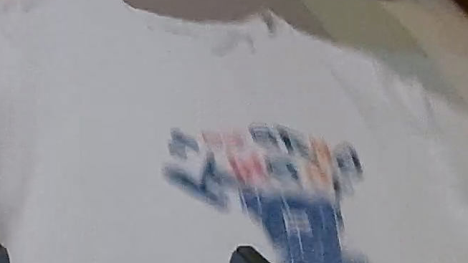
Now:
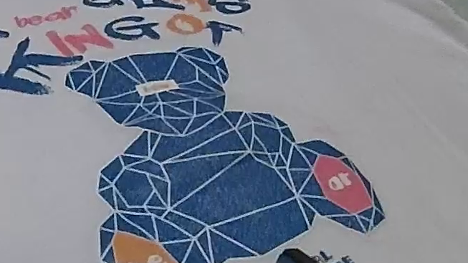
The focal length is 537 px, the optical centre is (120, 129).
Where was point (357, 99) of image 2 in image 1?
[417, 262]
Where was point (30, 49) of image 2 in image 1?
[214, 166]
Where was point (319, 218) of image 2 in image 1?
out of view
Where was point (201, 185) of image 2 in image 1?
out of view
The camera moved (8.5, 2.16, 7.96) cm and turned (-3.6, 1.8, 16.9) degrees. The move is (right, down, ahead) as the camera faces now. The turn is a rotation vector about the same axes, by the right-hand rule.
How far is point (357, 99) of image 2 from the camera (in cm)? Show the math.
Match in image 1: (417, 262)
Lens distortion: too large to triangulate
Depth by eye ≈ 21.5 cm
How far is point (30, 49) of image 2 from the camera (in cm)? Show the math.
Match in image 1: (214, 166)
Lens distortion: small
Corrected for the turn = (214, 166) rotated by (3.6, -1.8, -16.9) degrees = (199, 106)
Parallax in x = 199 - 30 = 169 px
Pixels from centre = 199 - 120 = 79 px
Depth = (focal length * move right - pixels from centre * move ahead) / parallax = (537 * 8.5 - 79 * 7.96) / 169 = (4564.5 - 628.84) / 169 = 3935.66 / 169 = 23.3 cm
